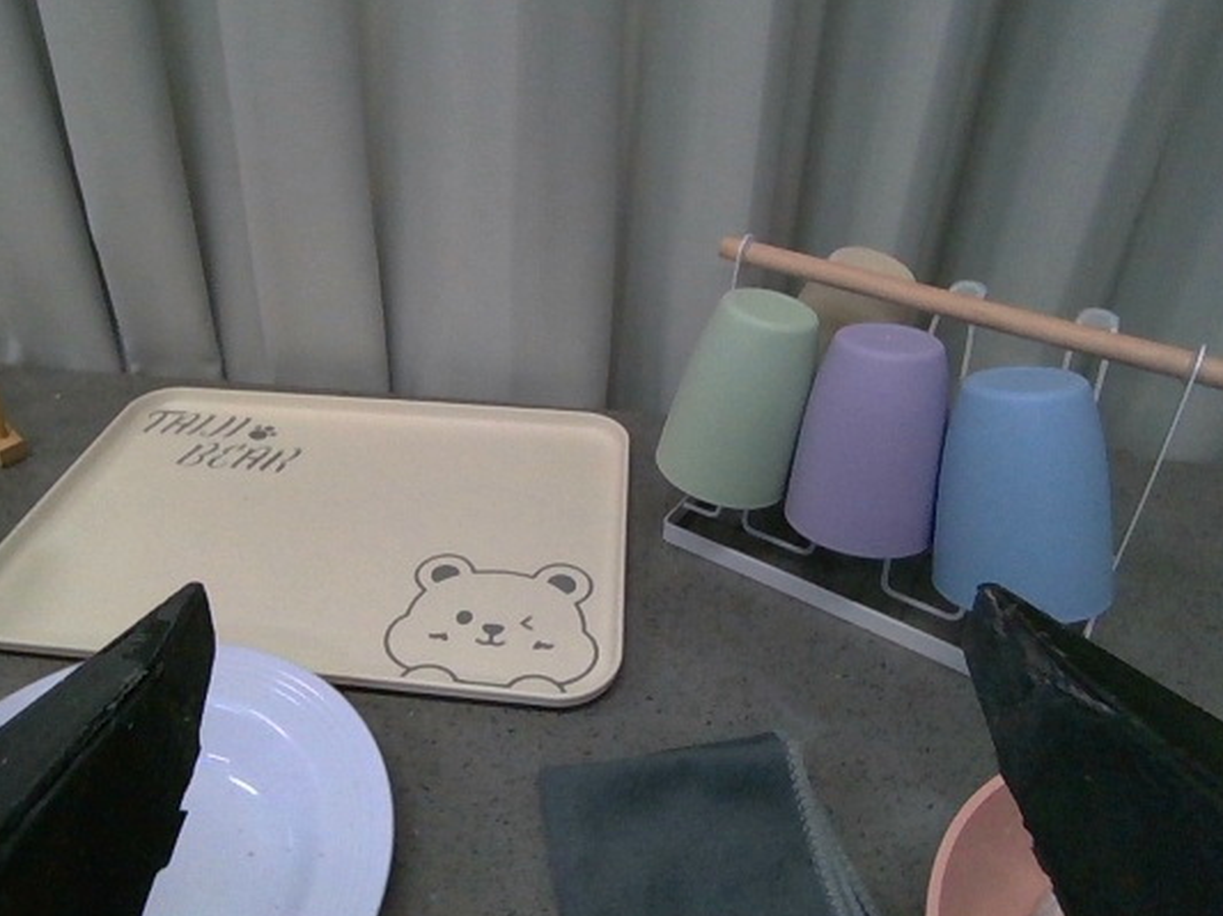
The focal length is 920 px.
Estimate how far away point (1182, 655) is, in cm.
49.1
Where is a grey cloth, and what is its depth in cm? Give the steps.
Pixel: (703, 843)
Opposite edges: (554, 878), (831, 835)
Apparent size = sqrt((831 - 554)**2 + (878 - 835)**2) = 280 px
Real size ~ 11.9 cm
Depth = focal length * real size / apparent size = 920 * 11.9 / 280 = 39.1 cm
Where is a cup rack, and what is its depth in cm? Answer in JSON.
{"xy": [886, 598], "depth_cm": 51.8}
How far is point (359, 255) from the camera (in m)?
0.684
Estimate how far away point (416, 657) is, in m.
0.495
